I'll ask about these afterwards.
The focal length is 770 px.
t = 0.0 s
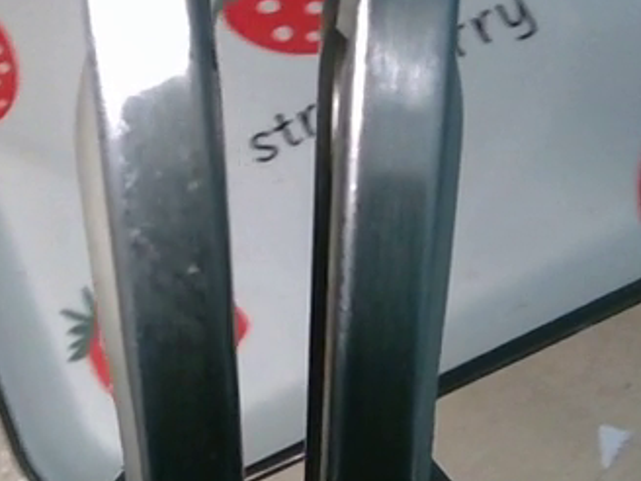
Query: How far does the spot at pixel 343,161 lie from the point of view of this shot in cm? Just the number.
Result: 6.6
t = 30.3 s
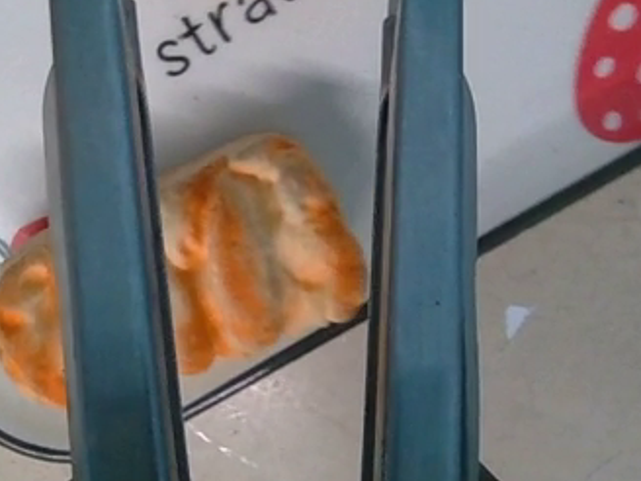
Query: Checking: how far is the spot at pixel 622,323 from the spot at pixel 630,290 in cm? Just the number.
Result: 1.3
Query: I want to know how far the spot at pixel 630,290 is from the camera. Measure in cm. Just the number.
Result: 28.1
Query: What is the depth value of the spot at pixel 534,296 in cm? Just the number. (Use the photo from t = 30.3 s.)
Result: 27.8
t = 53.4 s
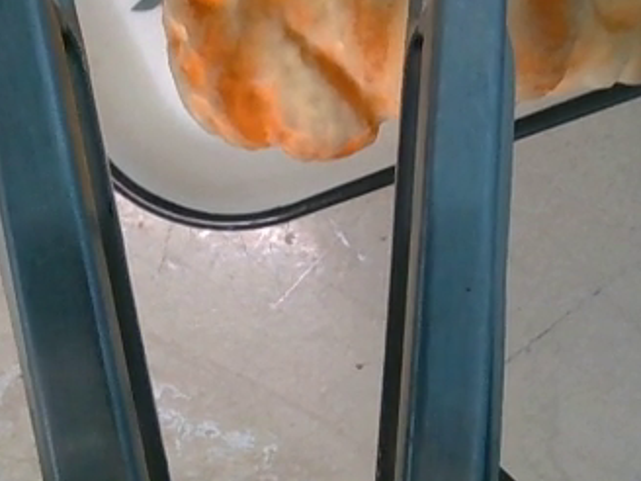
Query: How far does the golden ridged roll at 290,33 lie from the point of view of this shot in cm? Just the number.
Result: 15.8
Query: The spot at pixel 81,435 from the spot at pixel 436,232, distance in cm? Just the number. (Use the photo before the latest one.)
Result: 4.1
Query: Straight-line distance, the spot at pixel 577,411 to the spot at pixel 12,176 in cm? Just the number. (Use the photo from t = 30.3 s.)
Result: 22.1
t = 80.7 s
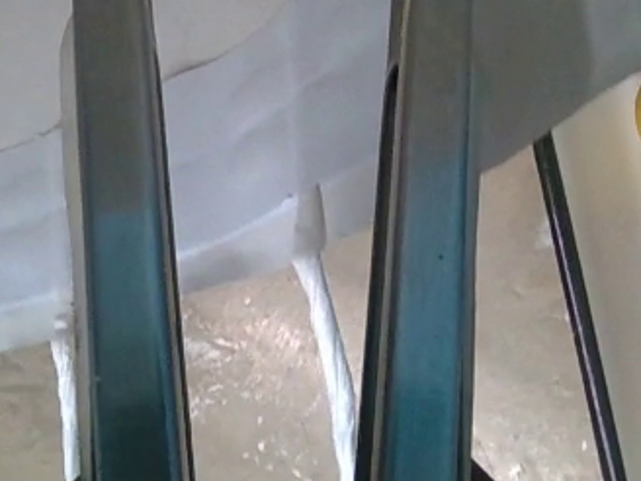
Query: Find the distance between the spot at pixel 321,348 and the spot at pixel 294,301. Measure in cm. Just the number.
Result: 1.8
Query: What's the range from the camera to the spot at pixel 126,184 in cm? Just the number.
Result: 8.0
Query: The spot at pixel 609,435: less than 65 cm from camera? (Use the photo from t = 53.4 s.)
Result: yes
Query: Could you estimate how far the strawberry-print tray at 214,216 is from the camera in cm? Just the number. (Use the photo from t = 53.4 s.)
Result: 21.9
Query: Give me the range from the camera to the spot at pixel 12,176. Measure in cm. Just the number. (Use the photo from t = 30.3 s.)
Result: 24.2
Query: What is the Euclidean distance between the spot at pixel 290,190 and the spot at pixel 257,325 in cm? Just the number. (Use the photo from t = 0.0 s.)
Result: 4.9
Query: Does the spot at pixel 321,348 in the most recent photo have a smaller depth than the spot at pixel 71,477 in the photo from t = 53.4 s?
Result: no
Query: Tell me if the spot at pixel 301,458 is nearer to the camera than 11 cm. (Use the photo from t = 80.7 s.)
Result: no
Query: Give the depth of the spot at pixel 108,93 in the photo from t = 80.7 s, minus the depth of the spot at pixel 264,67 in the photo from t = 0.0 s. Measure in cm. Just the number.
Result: -20.0
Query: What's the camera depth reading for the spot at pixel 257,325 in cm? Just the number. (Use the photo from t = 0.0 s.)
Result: 27.1
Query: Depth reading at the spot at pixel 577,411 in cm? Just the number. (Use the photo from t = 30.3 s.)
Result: 29.7
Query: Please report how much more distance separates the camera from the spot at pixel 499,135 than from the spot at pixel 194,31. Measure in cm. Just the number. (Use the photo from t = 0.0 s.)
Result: 20.6
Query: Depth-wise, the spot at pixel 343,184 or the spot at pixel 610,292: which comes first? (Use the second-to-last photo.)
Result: spot at pixel 343,184
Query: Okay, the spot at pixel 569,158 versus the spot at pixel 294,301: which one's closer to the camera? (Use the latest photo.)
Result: spot at pixel 569,158
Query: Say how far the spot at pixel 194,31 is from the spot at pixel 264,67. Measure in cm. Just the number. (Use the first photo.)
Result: 22.7
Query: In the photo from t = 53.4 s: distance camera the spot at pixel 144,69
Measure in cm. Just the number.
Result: 20.1
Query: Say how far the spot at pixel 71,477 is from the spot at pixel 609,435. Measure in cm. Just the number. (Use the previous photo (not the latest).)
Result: 25.5
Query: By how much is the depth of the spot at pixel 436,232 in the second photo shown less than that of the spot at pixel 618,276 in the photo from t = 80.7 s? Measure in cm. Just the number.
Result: 13.9
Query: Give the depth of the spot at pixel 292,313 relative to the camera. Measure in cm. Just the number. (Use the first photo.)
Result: 26.9
